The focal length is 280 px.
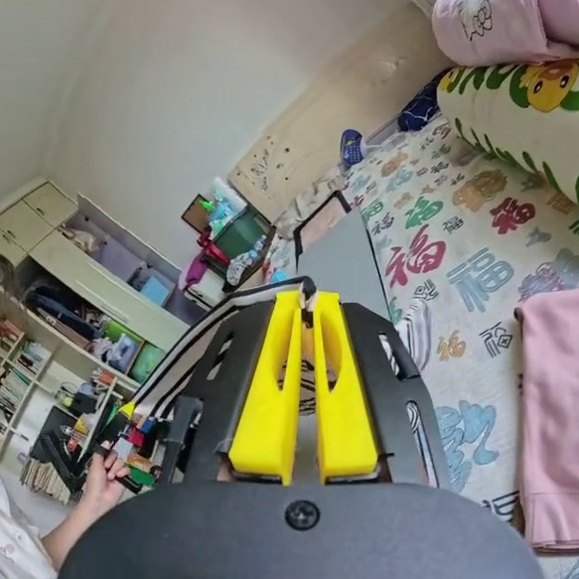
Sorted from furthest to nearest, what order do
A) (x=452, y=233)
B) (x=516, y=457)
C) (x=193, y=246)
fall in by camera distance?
(x=193, y=246), (x=452, y=233), (x=516, y=457)

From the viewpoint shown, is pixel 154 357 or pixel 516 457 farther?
pixel 154 357

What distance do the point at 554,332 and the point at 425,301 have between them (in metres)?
0.468

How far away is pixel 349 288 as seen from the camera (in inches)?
51.30

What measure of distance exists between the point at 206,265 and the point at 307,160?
1.654 meters

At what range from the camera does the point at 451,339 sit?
2.378ft

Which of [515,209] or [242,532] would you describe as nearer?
[242,532]

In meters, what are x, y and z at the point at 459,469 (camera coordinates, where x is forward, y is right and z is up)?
(0.484, 0.383, -0.406)

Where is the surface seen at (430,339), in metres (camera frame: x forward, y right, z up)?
(0.784, 0.430, -0.149)

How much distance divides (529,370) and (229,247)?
9.432 feet

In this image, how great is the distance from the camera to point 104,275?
3280 millimetres

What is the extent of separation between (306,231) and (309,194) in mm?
524

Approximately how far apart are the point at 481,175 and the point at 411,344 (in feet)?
2.766

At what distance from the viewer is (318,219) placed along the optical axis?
2210mm

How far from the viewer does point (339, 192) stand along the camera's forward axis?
221.8 centimetres

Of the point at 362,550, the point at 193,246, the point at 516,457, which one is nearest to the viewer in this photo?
the point at 362,550

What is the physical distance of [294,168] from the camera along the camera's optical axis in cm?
275.1

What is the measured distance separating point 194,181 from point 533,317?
3.065 meters

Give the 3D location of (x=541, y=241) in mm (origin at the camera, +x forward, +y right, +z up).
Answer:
(633, 758, 156)

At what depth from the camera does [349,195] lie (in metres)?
2.045

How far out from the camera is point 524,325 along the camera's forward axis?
51.1cm

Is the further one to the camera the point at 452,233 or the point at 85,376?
the point at 85,376

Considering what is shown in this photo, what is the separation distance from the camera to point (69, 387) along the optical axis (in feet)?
9.515
